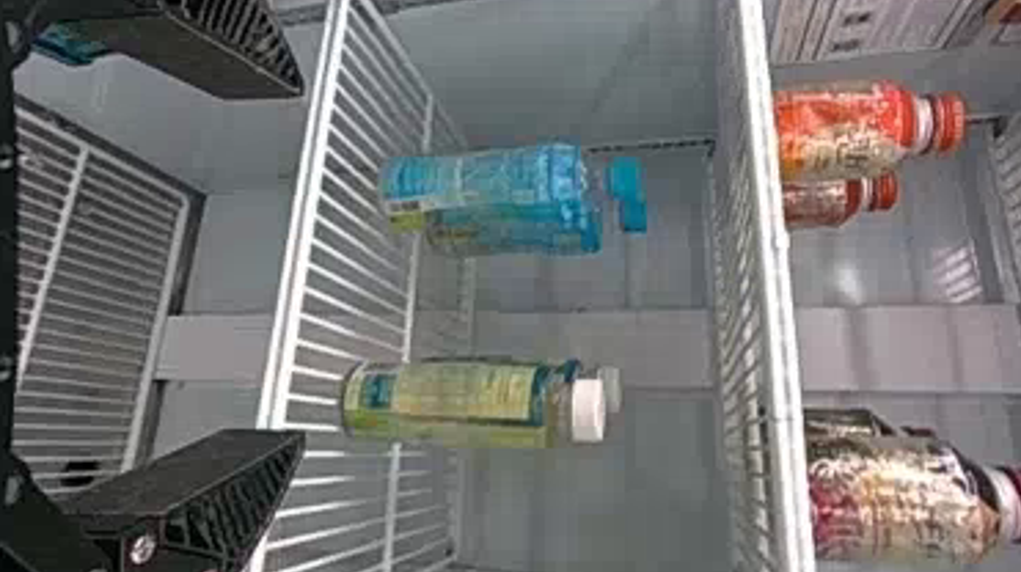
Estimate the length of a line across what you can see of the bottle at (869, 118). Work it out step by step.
Physical size ≈ 5.9 cm
Edge pixels: (867, 83), (874, 174)
Size in pixels = √((874 − 867)² + (174 − 83)²) = 91 px
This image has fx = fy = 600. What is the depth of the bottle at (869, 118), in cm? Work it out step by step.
Distance = focal length × physical size ÷ size in pixels = 600 × 5.9 ÷ 91 = 38.9 cm
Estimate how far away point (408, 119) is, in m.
0.581
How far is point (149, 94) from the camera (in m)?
0.635
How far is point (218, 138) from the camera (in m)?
0.724
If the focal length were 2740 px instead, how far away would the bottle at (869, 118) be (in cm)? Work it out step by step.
Distance = focal length × physical size ÷ size in pixels = 2740 × 5.9 ÷ 91 = 177.6 cm
